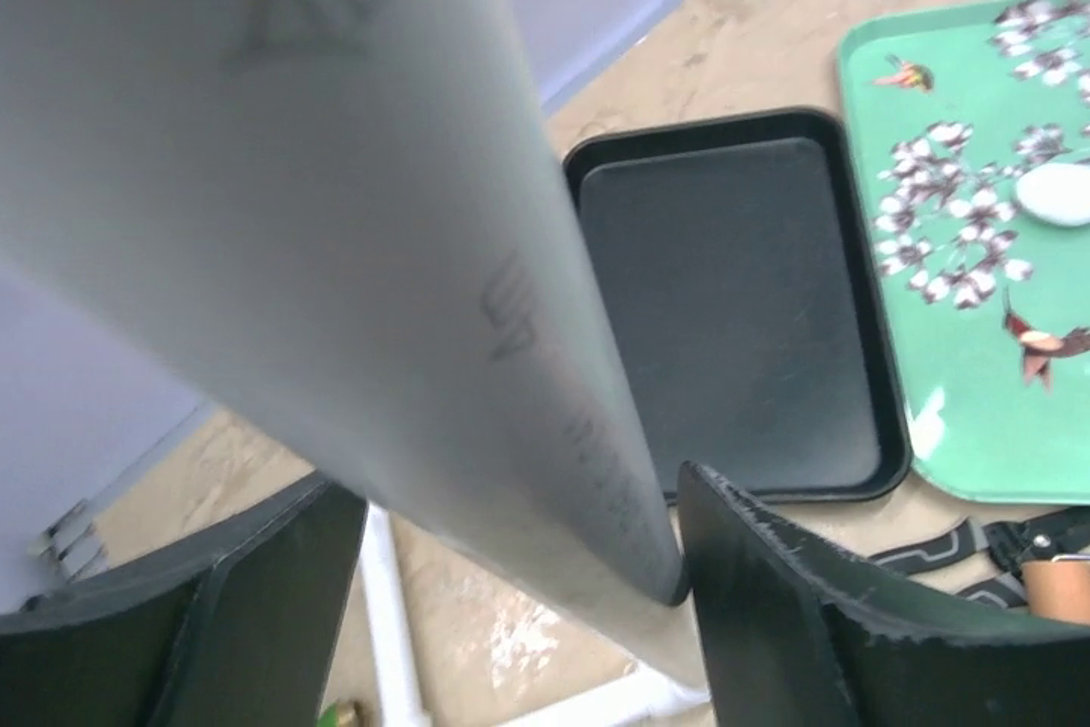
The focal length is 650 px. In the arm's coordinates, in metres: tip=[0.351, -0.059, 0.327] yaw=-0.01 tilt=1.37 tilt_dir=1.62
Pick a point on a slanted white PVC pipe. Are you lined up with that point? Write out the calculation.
Slanted white PVC pipe: at (386, 576)
Where the gripper would land if it went straight down: (671, 642)
Offset right in the image ≈ -0.192 m
Offset up in the image ≈ 0.046 m
Image right, in the arm's axes = (cos(yaw), sin(yaw)) = (cos(-0.01), sin(-0.01)) = (1.000, -0.010)
Image up, in the arm's axes = (-sin(yaw), cos(yaw)) = (0.010, 1.000)
Move = offset right * image right + offset up * image up = -0.192 * (1.000, -0.010) + 0.046 * (0.010, 1.000) = (-0.192, 0.048) m
Goal = tip + move = (0.351, -0.059) + (-0.192, 0.048) = (0.159, -0.011) m
Length of the move = sqrt((-0.192)^2 + 0.048^2) = 0.198 m
Lined up (within 0.02 m)? 0.198 >= 0.02, so no
